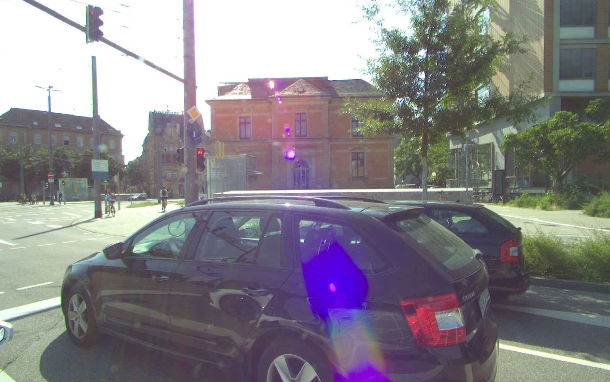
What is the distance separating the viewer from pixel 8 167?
64.8 m

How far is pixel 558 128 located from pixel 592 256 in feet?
66.2

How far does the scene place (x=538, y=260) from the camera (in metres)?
6.08

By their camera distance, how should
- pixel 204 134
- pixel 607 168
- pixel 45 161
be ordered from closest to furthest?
pixel 204 134 → pixel 607 168 → pixel 45 161

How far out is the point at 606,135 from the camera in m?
19.0

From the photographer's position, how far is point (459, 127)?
6.75 m

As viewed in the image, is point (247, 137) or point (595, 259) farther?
point (247, 137)

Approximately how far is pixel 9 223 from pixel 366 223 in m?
23.1

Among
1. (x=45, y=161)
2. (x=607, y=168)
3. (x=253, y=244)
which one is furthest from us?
(x=45, y=161)

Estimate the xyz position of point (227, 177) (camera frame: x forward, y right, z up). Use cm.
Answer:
(2754, -646, 107)

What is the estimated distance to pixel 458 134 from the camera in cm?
707

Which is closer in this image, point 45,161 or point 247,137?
point 247,137

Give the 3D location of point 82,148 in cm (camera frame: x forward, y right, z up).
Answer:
(7978, -5330, 972)

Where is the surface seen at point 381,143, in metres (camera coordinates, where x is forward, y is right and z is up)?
(35.70, 8.20, 4.88)

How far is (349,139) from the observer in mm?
35789

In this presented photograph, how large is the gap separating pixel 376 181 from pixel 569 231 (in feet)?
81.9

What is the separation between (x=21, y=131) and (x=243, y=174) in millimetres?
72853

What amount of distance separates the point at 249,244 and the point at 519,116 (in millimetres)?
5600

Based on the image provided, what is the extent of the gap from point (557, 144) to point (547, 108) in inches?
713

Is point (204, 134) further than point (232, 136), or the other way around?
point (232, 136)

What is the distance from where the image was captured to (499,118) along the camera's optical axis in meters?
6.50

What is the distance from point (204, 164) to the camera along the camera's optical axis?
11.9 meters

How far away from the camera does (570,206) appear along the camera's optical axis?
19.4 m
